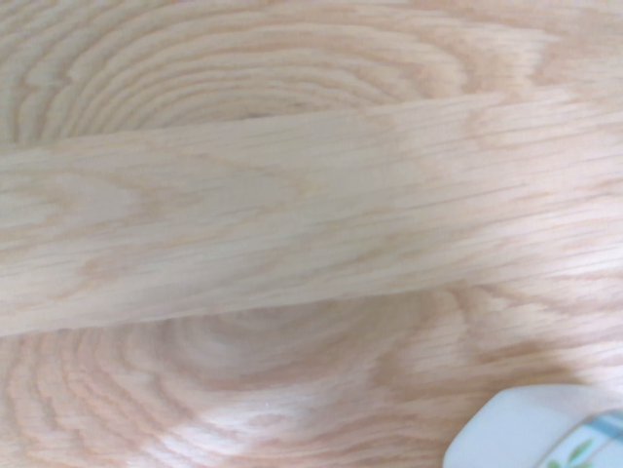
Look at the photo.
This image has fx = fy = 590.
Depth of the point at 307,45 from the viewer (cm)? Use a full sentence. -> The point at 307,45 lies at roughly 16.0 cm from the camera.
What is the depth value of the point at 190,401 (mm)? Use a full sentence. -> In camera coordinates, the point at 190,401 has a depth of 160 mm.
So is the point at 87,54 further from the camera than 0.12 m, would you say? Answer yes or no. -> yes
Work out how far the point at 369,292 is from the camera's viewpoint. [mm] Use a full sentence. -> The point at 369,292 sits 161 mm from the camera.
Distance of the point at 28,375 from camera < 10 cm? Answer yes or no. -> no
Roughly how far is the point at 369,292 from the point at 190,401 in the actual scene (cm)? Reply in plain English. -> Straight-line distance, the point at 369,292 to the point at 190,401: 5.7 cm.
